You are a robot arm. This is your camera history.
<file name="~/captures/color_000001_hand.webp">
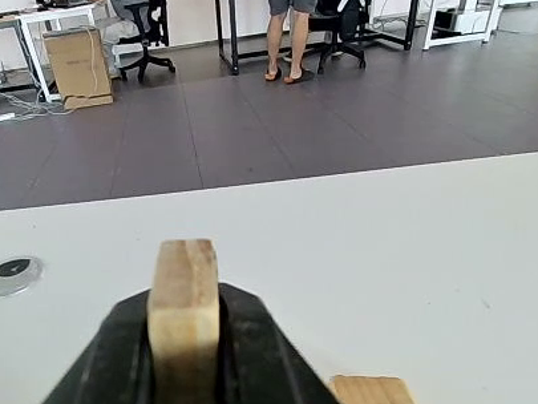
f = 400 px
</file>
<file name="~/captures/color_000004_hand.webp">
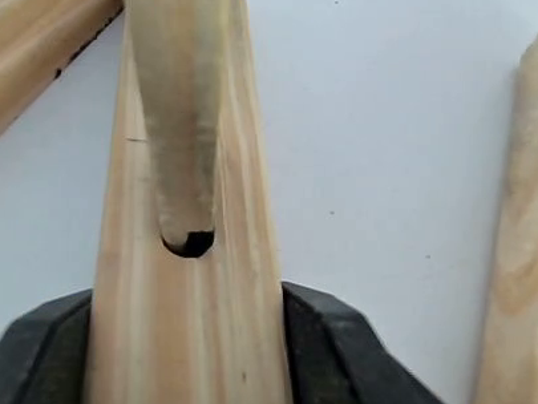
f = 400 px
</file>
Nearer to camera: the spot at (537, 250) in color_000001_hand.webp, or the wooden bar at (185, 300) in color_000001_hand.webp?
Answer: the wooden bar at (185, 300) in color_000001_hand.webp
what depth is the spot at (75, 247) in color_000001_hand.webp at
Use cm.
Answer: 32.3 cm
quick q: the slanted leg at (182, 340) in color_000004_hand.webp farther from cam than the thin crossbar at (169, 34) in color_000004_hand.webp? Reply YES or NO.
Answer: YES
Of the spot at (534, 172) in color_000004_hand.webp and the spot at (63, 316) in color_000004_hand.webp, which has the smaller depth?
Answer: the spot at (63, 316) in color_000004_hand.webp
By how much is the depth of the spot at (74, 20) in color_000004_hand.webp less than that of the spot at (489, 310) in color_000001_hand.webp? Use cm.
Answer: 10.4 cm
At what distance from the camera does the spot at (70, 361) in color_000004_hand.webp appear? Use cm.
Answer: 6.6 cm
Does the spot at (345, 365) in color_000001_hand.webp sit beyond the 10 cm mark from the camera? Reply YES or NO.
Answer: YES
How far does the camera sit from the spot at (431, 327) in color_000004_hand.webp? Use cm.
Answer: 11.7 cm
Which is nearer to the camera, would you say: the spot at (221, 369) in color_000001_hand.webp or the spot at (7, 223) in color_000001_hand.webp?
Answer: the spot at (221, 369) in color_000001_hand.webp
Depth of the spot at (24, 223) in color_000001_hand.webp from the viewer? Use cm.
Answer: 35.9 cm
